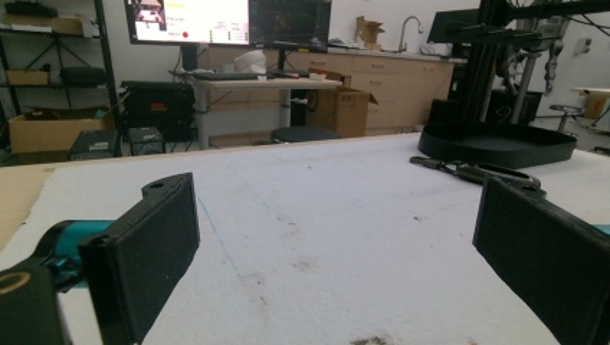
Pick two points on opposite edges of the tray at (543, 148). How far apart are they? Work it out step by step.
True size ~ 24.7 cm
Edge pixels: (419, 145), (574, 145)
Apparent size = 574 - 419 = 155 px
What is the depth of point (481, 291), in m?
0.203
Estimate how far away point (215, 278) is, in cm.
20.1
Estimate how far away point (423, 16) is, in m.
3.327
